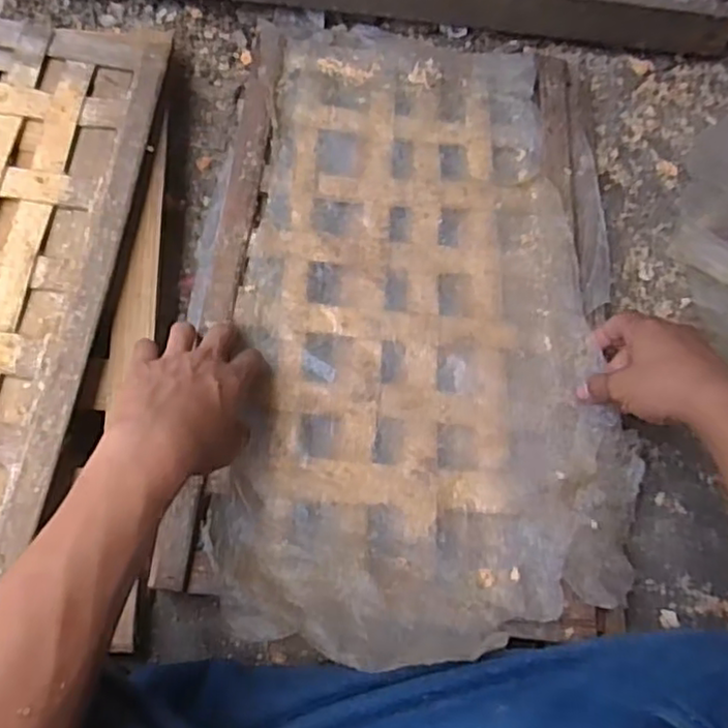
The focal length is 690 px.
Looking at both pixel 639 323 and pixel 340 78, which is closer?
pixel 639 323

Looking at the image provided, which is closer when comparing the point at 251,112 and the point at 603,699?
the point at 603,699

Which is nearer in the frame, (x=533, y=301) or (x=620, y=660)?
(x=620, y=660)

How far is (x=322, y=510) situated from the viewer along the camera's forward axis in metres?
0.520

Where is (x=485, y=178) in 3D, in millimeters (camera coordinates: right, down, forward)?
(111, -176, 661)

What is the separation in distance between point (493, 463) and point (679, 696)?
0.685 feet

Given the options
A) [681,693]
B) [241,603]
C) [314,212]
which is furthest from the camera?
[314,212]

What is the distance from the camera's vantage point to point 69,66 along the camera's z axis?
586 mm

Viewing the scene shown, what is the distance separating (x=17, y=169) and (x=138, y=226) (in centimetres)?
11.5

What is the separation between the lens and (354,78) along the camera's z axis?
67.5 cm

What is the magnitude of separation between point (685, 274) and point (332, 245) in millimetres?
336

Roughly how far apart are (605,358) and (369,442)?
204 mm

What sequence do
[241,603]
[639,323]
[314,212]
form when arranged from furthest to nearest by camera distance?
1. [314,212]
2. [639,323]
3. [241,603]

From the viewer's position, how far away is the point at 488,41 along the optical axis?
29.68 inches

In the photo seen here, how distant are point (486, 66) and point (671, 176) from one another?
0.698 ft

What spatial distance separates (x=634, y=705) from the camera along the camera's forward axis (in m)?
0.389

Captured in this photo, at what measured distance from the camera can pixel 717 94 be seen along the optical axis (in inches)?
31.29

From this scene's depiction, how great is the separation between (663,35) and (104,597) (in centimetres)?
76.3

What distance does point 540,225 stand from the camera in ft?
2.100

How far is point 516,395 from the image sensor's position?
0.585 m

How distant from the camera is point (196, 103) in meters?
0.667

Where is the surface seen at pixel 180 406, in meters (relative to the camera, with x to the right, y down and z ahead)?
(-0.111, 0.025, 0.401)

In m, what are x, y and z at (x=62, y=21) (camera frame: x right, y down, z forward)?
(-0.311, -0.355, 0.657)
